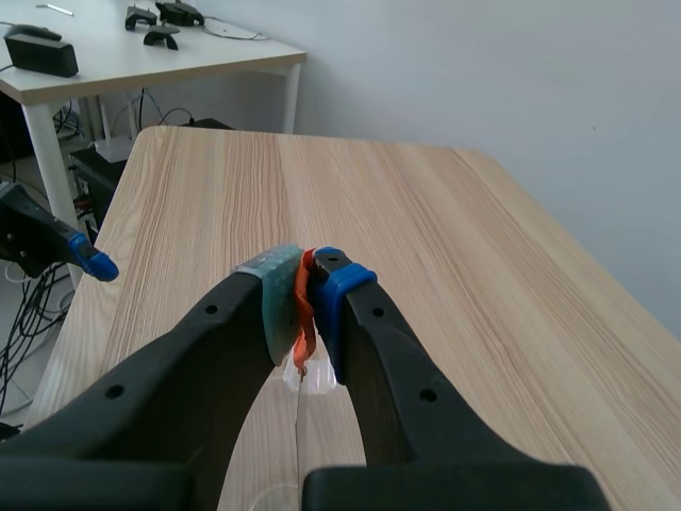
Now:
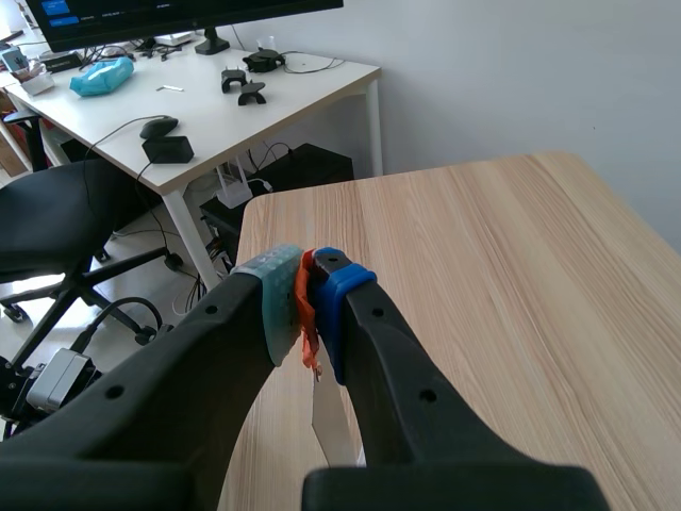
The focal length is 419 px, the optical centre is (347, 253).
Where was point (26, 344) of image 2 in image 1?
out of view
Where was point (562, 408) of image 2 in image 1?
[494, 362]
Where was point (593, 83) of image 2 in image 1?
[505, 103]
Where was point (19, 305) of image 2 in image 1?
out of view
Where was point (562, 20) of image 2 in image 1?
[487, 39]
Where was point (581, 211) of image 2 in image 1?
[498, 198]
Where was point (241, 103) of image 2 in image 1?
[146, 42]
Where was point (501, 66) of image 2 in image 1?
[426, 73]
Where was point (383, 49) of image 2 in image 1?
[313, 34]
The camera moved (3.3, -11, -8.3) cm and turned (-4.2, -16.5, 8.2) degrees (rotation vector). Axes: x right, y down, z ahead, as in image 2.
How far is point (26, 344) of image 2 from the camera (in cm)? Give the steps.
Same point in image 1: out of view, so can't triangulate
Estimated depth ~ 144.4 cm
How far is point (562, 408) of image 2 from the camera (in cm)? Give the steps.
Same point in image 1: (494, 362)
Lens distortion: small
Corrected for the turn = (494, 362) rotated by (4.2, 16.5, -8.2) degrees = (660, 310)
Shift in x = 660 - 562 = 98 px
Pixels from centre = 660 - 347 = 313 px
Depth = (focal length * move right - pixels from centre * move ahead) / shift = (419 * 3.3 - 313 * (-8.3)) / 98 = (1382.7 - (-2597.9)) / 98 = 3980.6 / 98 = 40.6 cm
